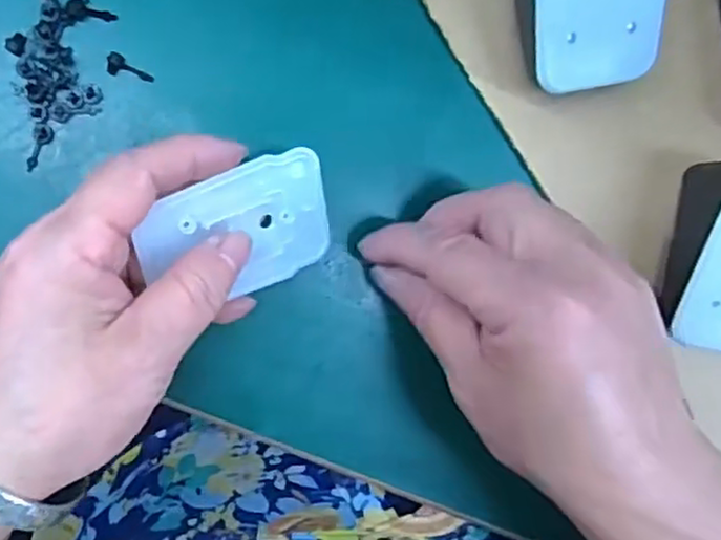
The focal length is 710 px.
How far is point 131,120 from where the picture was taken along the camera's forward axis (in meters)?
0.251

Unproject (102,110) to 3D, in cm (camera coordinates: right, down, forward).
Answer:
(-9.4, -5.9, 24.7)

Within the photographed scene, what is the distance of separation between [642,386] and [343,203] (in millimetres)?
117

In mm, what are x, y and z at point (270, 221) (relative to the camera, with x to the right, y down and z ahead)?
(-33, -17, 249)

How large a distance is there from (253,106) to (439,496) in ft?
0.572

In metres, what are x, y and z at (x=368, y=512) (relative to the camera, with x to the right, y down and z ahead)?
(0.001, 0.100, 0.303)

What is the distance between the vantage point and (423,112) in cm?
27.7

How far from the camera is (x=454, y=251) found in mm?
233

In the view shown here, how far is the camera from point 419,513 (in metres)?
0.307

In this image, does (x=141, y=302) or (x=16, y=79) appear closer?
(x=141, y=302)

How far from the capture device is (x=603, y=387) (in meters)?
0.221

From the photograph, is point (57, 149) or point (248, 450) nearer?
point (57, 149)

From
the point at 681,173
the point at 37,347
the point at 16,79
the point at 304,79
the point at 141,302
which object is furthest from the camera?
the point at 681,173

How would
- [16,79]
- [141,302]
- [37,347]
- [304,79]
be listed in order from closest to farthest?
[37,347]
[141,302]
[16,79]
[304,79]

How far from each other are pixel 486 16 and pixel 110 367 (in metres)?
0.186

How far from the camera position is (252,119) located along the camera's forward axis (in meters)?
0.266

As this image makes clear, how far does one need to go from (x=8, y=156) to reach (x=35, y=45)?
41mm

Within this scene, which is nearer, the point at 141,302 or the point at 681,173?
the point at 141,302

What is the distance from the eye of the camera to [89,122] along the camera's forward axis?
246 mm

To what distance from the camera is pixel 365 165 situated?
277mm

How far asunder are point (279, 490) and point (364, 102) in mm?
165

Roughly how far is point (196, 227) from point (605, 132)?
16.4 centimetres

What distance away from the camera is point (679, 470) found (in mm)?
233
